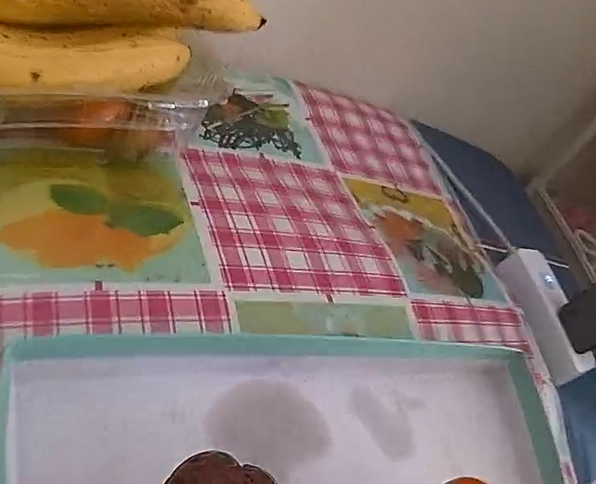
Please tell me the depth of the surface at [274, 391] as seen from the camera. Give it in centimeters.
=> ~22.0 cm
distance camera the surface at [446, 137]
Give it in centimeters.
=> ~55.0 cm
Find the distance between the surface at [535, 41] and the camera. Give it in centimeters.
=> ~48.9 cm
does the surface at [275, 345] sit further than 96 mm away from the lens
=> yes
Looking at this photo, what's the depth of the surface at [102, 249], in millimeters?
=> ~227 mm
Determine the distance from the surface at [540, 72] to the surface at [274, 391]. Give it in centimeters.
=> ~51.8 cm
